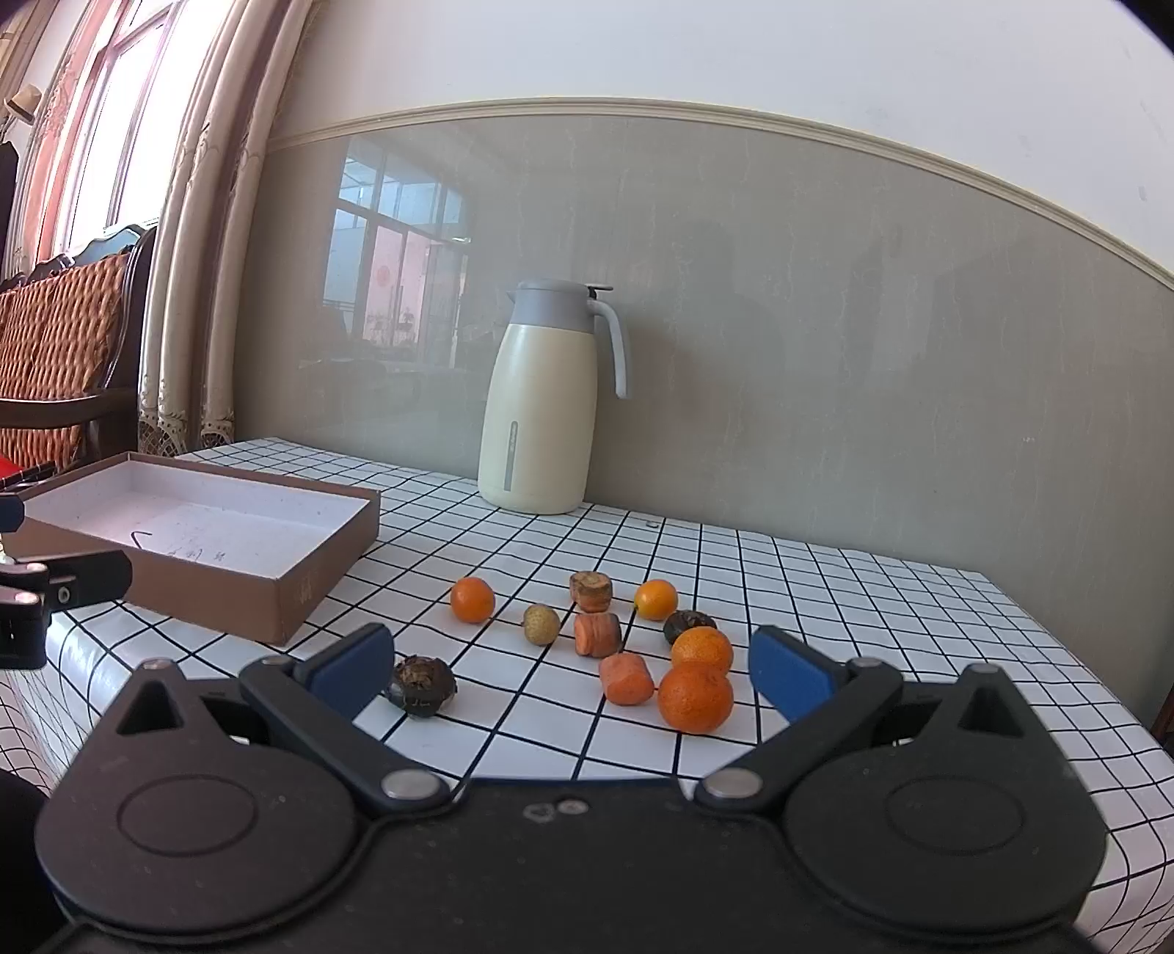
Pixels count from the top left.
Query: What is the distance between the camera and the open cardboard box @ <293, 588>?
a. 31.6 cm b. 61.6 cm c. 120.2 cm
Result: a
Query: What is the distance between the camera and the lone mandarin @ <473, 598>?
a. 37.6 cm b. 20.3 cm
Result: a
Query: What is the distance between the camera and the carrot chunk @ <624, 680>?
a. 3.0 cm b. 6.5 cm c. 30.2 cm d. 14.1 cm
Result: c
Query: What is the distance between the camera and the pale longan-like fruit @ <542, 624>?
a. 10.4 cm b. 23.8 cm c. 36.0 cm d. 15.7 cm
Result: c
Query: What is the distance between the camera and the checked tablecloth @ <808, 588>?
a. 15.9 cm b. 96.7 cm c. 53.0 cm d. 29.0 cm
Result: c
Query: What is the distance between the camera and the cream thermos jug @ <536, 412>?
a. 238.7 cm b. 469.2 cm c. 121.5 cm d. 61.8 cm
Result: d
